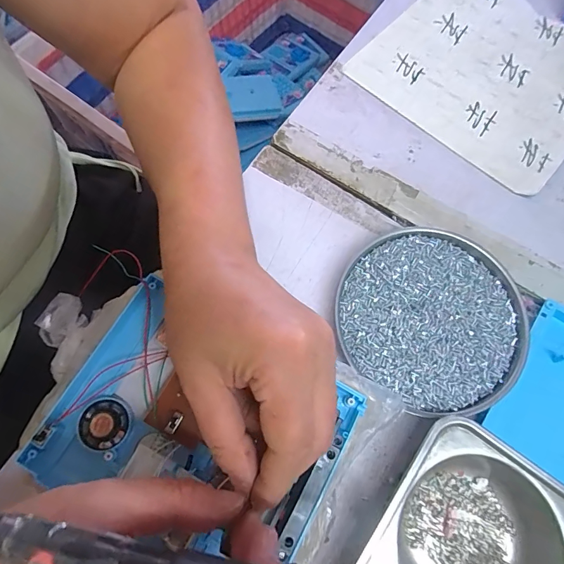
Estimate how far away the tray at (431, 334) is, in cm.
29.5
